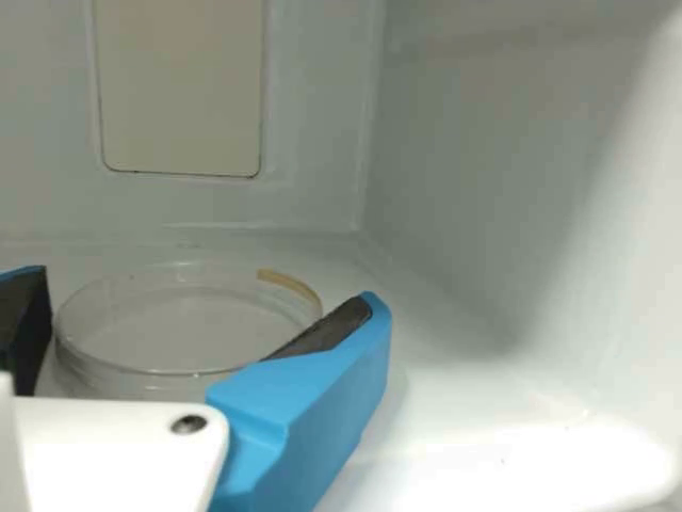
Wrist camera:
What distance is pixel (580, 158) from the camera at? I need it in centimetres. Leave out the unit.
17.4
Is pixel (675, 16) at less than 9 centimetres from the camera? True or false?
False
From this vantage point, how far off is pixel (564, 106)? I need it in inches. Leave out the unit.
7.2
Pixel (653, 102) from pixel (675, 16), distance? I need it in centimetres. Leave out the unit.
2.5
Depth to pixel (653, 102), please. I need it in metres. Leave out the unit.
0.149
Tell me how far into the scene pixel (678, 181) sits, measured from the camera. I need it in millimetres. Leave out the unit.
142
